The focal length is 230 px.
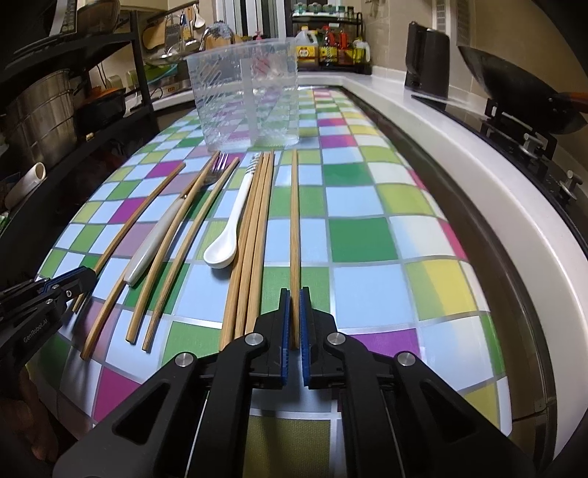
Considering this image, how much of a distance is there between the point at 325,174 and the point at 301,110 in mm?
302

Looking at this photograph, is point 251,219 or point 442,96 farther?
point 442,96

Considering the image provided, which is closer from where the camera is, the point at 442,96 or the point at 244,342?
the point at 244,342

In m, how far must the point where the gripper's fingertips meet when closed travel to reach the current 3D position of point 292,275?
0.021

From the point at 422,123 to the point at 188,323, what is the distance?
0.347 m

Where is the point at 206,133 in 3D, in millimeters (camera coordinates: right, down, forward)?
(-130, -161, 292)

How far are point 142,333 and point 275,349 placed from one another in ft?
0.344

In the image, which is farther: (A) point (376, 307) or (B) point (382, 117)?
(B) point (382, 117)

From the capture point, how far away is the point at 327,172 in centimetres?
23.6

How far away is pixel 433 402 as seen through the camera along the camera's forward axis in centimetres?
4.8

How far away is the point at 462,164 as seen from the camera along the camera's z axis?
0.176 m

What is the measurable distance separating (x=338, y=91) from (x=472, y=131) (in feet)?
1.784

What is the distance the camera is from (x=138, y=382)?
93mm

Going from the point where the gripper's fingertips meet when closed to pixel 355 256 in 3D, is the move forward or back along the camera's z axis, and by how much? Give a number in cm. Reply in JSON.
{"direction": "forward", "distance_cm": 2.5}

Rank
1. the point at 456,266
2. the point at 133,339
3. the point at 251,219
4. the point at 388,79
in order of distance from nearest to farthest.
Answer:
1. the point at 133,339
2. the point at 456,266
3. the point at 251,219
4. the point at 388,79

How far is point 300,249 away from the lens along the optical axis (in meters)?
0.164

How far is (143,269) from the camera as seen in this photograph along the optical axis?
5.85 inches

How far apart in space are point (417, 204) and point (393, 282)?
0.310 ft

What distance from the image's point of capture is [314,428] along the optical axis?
8.2cm

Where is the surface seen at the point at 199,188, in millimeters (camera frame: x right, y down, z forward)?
(-98, -55, 217)

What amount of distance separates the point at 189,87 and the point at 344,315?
1.538m

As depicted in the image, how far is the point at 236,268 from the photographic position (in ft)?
0.483

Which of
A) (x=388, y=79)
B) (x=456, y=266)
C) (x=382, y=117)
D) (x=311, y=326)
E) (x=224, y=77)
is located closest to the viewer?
(x=311, y=326)

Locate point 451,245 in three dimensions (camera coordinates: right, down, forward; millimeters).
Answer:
(128, 4, 150)

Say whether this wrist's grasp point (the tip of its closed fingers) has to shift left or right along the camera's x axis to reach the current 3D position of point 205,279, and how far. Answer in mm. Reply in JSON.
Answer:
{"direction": "left", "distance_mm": 63}

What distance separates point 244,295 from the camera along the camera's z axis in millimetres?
134

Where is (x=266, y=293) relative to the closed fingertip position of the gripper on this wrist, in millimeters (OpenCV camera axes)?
(-18, -3, 10)
